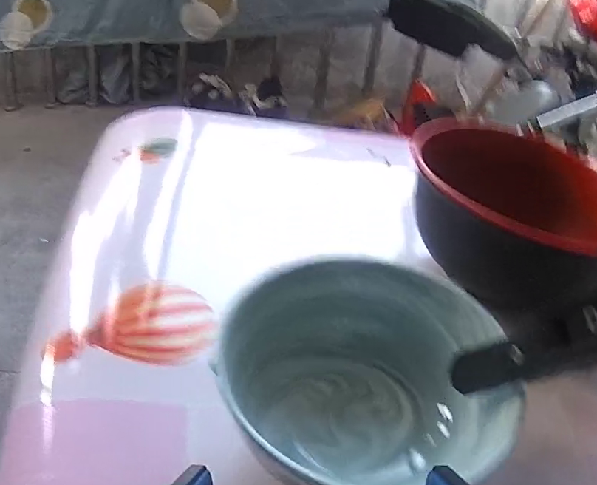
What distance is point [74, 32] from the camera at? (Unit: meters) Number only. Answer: 1.603
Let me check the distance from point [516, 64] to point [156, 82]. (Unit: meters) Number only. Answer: 1.127
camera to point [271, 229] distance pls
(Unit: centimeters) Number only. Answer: 37.1
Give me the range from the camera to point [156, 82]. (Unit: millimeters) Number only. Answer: 1773
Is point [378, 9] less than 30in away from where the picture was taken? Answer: no
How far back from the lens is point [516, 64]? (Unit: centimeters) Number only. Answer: 132.6
